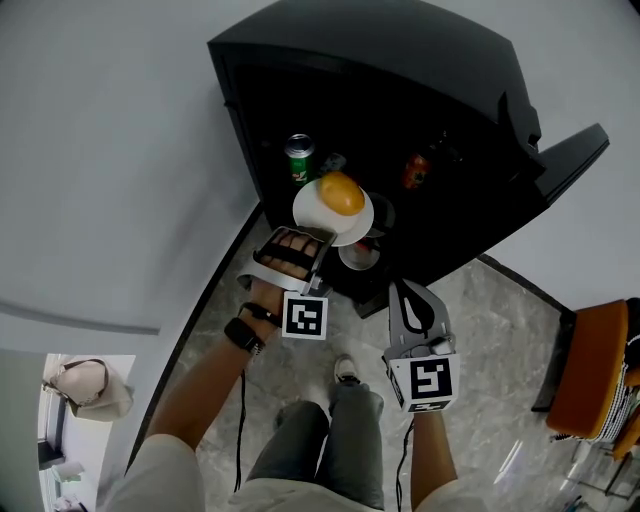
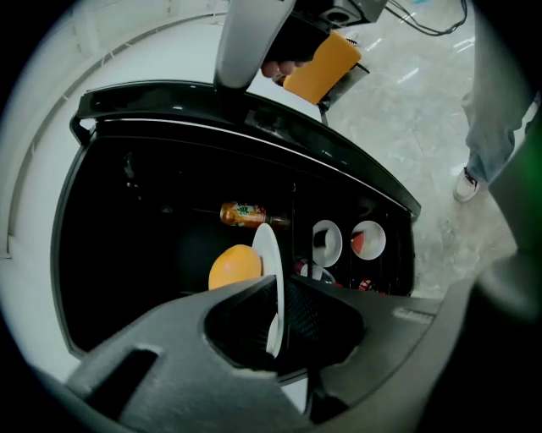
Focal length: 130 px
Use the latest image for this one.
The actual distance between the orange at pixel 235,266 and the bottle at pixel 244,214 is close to 0.177 m.
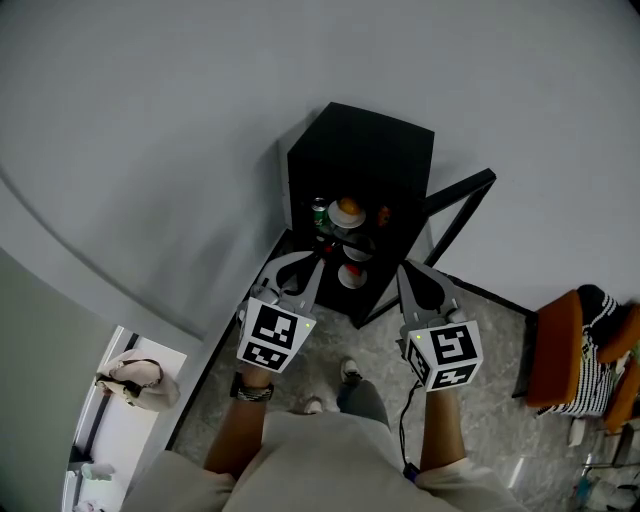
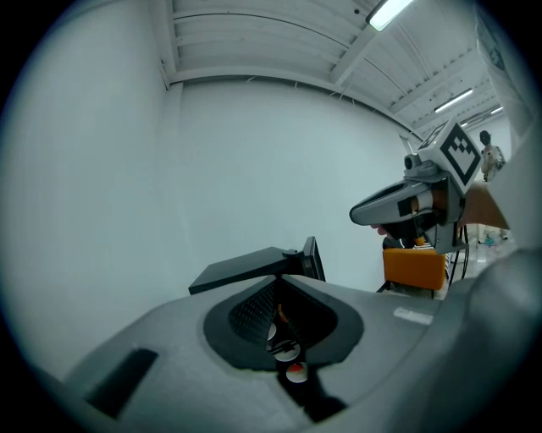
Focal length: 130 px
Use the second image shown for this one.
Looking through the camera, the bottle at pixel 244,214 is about 0.305 m away.
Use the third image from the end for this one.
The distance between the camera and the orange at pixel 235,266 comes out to 0.141 m.
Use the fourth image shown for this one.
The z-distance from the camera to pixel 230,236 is 0.778 m.
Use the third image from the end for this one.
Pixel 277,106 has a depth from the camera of 0.118 m.
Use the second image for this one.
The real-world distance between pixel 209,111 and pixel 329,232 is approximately 0.398 m.
